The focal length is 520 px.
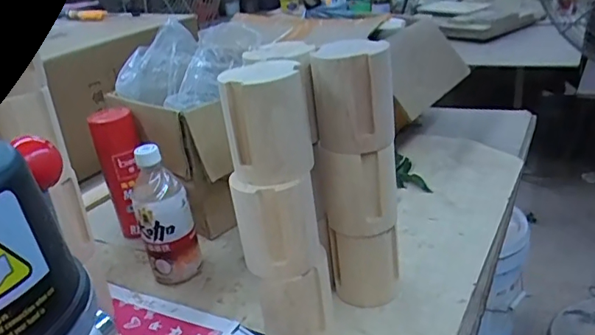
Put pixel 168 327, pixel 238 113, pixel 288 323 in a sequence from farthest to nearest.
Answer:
pixel 168 327 > pixel 288 323 > pixel 238 113

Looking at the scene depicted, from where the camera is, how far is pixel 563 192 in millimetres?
2121

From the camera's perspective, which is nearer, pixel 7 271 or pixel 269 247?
pixel 7 271

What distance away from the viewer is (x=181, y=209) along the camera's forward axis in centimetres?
66.0

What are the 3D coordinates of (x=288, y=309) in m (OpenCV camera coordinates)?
(-0.009, 0.146, 0.531)

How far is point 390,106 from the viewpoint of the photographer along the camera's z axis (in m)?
0.517

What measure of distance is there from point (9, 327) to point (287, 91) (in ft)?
1.046

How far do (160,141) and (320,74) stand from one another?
0.343 metres

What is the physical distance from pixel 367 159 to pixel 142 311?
1.154ft

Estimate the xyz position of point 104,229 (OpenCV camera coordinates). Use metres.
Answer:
(-0.325, 0.104, 0.874)

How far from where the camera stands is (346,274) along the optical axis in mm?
596

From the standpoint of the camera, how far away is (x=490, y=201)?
77.5 centimetres

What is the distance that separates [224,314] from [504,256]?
823 millimetres

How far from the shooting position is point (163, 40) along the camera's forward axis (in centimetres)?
84.7

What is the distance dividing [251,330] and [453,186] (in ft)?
1.352

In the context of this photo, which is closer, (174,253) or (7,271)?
(7,271)

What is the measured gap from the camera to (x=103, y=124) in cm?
74.4

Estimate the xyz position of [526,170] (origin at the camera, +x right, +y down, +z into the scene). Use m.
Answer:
(0.918, 0.013, 2.076)

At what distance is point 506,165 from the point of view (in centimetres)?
87.0

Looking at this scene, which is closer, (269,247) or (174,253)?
(269,247)

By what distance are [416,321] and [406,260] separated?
4.35 inches

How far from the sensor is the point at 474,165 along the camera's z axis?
87.6cm

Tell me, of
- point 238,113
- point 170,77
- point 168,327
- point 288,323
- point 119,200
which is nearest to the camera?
point 238,113
